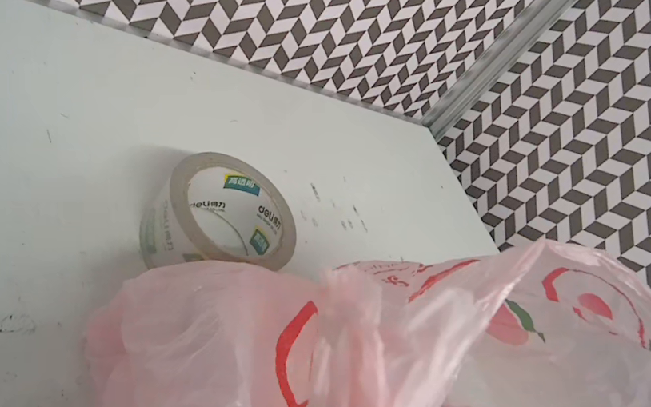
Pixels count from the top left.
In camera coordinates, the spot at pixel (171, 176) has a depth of 0.368 metres.
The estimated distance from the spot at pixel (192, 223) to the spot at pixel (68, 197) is 0.089 metres.
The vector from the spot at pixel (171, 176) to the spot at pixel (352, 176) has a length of 0.289 metres.
